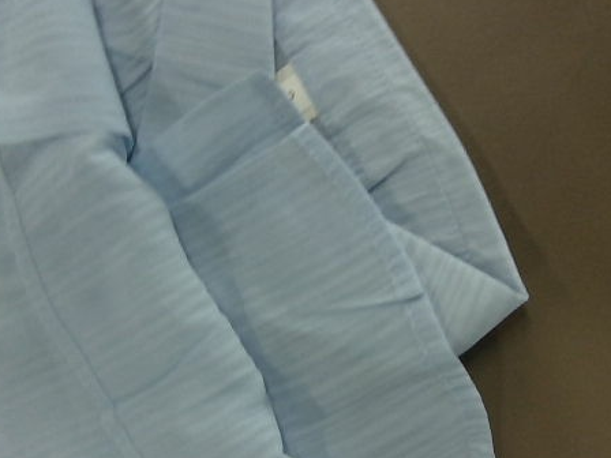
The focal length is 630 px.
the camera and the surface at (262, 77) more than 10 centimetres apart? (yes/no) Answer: yes
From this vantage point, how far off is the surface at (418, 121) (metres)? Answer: roughly 0.240 metres
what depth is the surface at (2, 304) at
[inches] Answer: roughly 11.0 inches
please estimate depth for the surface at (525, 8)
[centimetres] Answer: roughly 23.3 centimetres
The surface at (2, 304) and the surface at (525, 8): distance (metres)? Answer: roughly 0.250 metres
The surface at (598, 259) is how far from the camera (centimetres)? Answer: roughly 22.9 centimetres
